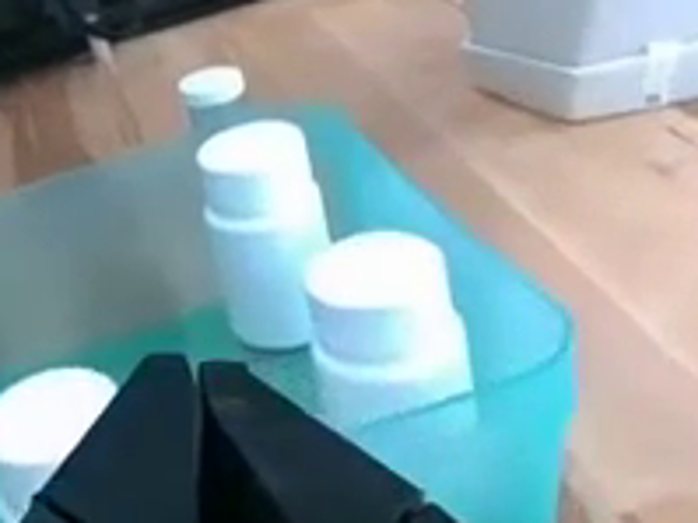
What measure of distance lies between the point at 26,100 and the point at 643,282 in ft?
1.34

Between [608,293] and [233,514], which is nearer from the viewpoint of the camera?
[233,514]

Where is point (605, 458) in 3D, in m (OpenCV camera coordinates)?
(0.069, 0.055, 0.346)

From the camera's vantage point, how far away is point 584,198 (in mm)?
471

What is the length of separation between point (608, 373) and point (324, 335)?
11.0cm

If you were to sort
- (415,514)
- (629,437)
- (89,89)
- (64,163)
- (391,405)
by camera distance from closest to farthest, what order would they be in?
(415,514) < (391,405) < (629,437) < (64,163) < (89,89)

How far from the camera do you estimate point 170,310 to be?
43.6cm

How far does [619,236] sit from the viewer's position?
443mm

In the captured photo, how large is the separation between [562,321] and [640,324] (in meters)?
0.12

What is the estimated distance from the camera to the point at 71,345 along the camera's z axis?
1.402 feet

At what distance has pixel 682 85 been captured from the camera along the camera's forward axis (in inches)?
20.47

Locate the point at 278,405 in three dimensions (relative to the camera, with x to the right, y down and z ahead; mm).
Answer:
(-6, 12, 94)

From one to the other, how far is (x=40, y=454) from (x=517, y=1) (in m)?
0.33

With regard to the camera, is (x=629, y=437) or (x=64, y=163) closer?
(x=629, y=437)

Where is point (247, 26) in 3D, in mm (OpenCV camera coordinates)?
(-66, -149, 718)

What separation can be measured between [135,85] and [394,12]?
0.16 m

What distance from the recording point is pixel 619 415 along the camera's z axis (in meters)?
0.36

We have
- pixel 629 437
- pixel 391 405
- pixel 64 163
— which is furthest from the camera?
pixel 64 163

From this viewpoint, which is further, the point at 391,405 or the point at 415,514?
the point at 391,405

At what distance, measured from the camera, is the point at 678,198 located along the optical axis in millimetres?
461

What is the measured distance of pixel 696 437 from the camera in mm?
348

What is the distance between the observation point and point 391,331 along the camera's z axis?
0.977 ft

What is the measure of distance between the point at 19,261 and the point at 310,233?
0.11 m
